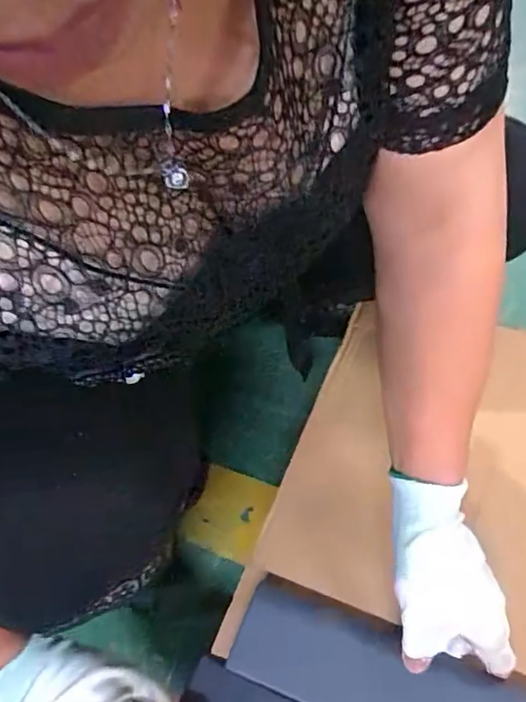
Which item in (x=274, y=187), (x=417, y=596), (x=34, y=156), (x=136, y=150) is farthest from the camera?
(x=417, y=596)

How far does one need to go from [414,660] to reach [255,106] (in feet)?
1.163

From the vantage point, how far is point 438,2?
24.3 centimetres

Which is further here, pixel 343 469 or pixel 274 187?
pixel 343 469

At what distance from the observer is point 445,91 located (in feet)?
0.884

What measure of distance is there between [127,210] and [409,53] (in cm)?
14.2

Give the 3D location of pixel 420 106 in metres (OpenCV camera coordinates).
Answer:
(0.074, -0.111, 0.275)

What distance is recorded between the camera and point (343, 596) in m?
0.412

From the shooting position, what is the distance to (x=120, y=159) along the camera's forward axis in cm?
22.0

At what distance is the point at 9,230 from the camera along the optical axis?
0.640 feet

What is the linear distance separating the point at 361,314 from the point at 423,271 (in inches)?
9.12

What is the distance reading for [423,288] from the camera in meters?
0.351

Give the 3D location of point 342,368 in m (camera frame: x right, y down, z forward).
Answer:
(0.081, 0.023, 0.549)

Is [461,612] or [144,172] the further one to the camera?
[461,612]

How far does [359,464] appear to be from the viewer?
0.471 meters

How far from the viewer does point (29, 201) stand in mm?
198

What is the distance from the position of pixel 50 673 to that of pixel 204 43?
1.232 ft

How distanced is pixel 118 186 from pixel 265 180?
0.199 feet

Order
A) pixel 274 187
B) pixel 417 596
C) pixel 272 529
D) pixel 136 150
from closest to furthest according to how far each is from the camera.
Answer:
pixel 136 150
pixel 274 187
pixel 417 596
pixel 272 529

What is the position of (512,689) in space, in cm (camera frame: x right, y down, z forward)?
(18.9, 25.6, 36.5)

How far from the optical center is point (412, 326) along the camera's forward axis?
1.166 feet

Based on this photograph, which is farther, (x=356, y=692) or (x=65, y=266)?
(x=356, y=692)

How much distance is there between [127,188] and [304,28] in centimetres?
8.9
